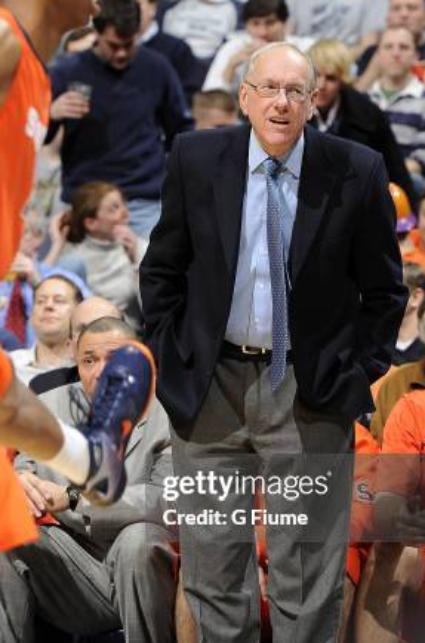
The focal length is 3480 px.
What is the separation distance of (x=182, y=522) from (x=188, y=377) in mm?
456

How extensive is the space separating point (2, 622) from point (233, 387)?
4.82 ft

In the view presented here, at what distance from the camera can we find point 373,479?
1164 cm

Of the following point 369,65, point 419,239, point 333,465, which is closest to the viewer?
point 333,465

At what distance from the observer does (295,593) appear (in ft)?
34.5

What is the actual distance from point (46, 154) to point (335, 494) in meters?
9.62

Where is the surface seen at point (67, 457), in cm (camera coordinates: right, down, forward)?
(-33, 31, 796)

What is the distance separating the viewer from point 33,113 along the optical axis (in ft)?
24.9

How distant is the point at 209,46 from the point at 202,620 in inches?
525

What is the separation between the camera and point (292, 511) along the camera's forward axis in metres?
10.5

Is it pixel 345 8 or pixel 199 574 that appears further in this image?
pixel 345 8

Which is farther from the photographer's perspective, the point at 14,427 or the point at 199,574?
the point at 199,574

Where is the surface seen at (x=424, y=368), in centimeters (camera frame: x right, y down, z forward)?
(84, 18, 1370)

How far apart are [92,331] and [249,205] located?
1.84 m

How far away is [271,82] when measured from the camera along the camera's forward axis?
422 inches

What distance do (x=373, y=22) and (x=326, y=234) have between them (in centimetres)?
1248

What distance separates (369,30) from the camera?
2298 cm

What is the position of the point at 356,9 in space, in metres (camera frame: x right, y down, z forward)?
(0.95, -2.07, 23.08)

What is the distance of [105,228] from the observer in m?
17.9

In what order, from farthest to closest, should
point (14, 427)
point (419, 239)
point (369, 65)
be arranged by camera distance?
point (369, 65)
point (419, 239)
point (14, 427)

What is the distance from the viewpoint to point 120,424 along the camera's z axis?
8.26 m

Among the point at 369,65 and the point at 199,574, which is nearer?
the point at 199,574

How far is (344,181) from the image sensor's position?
10.8 meters
